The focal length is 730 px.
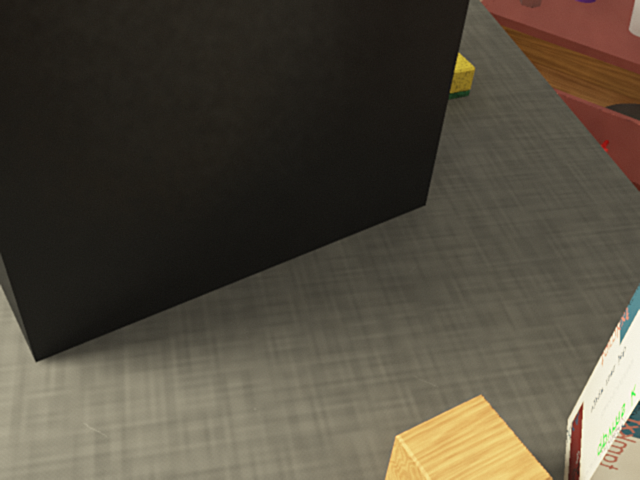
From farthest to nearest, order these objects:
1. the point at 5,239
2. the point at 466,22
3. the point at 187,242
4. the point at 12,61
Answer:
the point at 466,22 → the point at 187,242 → the point at 5,239 → the point at 12,61

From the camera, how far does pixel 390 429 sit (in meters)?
0.41

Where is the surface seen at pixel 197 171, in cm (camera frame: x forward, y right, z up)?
(41.1, -6.9, 3.9)

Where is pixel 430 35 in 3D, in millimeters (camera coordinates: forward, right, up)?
(450, 68, 127)

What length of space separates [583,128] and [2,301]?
0.50 meters

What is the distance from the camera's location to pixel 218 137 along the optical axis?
405mm

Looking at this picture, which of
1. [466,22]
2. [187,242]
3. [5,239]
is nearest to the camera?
[5,239]

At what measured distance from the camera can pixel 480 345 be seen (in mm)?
464

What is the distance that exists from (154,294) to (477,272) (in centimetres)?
22.2

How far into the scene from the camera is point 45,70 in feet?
1.07

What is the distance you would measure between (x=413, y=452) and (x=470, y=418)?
0.119ft

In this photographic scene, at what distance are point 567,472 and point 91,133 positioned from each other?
0.31 metres

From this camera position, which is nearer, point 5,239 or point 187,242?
point 5,239

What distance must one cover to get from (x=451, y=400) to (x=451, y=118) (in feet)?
1.01

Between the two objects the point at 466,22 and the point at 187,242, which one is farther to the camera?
the point at 466,22

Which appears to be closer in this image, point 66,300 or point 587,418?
point 587,418

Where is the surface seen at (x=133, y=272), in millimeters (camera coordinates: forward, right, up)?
(432, -111, -19)

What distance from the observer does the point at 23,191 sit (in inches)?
14.02

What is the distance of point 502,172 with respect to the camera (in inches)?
23.68

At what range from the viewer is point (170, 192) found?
410 millimetres

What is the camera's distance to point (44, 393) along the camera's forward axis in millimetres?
417

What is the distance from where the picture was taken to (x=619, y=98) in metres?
1.45

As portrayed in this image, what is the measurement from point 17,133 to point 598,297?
382 mm
